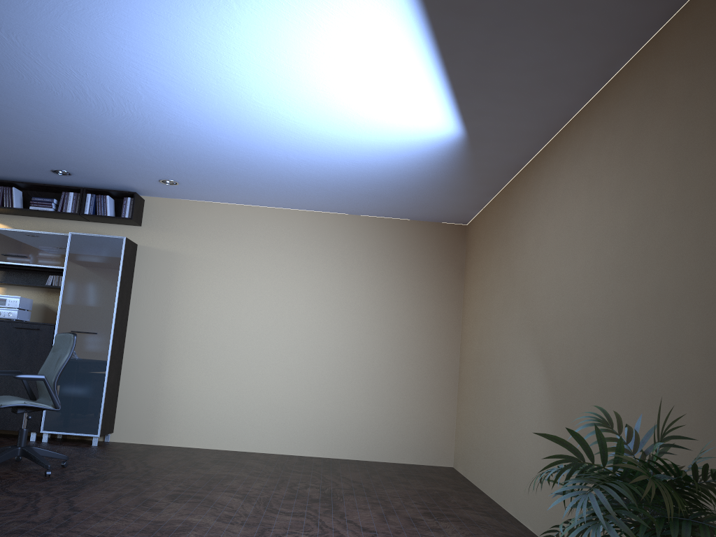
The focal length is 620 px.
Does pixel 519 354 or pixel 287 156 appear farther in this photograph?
pixel 287 156

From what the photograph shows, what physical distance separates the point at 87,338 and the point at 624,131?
5986 millimetres

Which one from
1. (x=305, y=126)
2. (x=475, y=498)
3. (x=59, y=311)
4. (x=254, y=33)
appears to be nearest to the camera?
(x=254, y=33)

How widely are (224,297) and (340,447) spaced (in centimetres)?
233

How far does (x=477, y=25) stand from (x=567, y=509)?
2.74 meters

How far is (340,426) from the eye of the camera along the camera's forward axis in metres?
7.54

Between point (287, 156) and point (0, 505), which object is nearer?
point (0, 505)

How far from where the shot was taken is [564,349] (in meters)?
4.29

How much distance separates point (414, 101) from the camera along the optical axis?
446cm

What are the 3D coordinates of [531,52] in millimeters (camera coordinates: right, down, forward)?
(1024, -1373, 3667)

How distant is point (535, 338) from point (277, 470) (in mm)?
3037

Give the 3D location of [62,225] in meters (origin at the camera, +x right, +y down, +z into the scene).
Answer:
(-3.67, -0.74, 7.69)

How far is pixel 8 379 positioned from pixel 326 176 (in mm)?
4258

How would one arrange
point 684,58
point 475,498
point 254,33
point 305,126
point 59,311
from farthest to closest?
point 59,311 > point 475,498 > point 305,126 > point 254,33 > point 684,58

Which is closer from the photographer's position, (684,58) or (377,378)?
(684,58)

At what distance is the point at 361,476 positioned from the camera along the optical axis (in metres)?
6.39

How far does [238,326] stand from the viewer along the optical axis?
764cm

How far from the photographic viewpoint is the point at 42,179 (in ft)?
24.3

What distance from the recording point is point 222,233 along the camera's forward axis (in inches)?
306

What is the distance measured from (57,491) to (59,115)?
3074 millimetres

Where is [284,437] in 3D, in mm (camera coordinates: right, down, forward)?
(-884, 1844, 7496)

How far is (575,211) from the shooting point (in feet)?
14.2

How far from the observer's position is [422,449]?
7.55 meters
